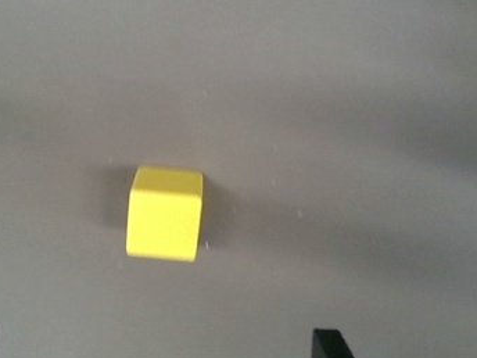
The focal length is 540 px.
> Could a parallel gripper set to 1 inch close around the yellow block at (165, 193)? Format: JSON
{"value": false}
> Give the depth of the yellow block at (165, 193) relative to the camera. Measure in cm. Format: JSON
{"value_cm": 36.8}
